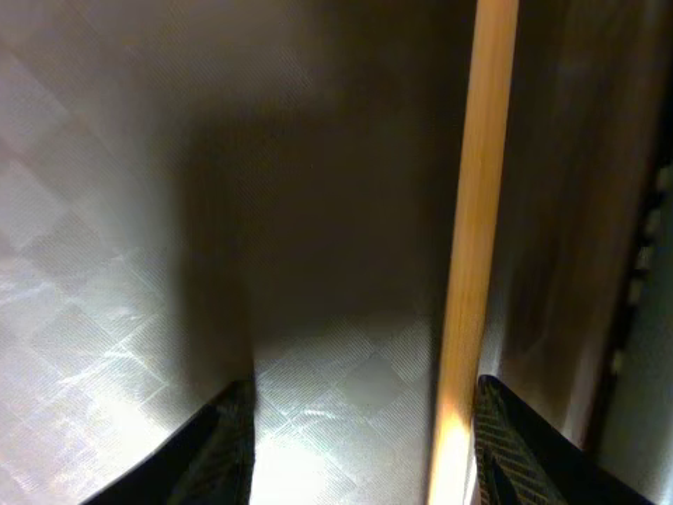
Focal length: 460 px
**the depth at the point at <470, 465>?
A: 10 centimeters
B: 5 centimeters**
A

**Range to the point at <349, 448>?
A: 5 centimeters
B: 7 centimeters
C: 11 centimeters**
C

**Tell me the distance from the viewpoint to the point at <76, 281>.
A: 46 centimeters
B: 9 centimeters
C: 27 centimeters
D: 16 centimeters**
B

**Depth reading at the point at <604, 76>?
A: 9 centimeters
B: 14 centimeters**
A

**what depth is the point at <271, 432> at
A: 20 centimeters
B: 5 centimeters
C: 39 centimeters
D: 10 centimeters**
D

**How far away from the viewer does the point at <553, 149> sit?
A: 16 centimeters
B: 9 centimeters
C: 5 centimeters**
B

